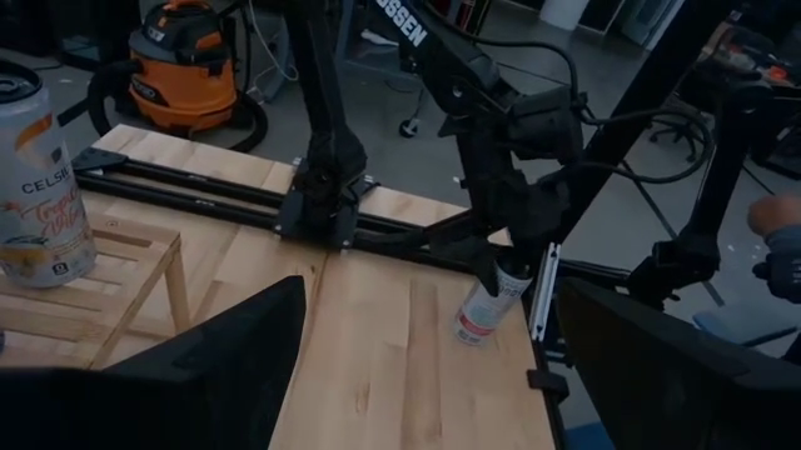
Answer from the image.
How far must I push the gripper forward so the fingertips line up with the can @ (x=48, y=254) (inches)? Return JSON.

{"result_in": 6.5}

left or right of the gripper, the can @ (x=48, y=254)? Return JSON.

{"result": "left"}

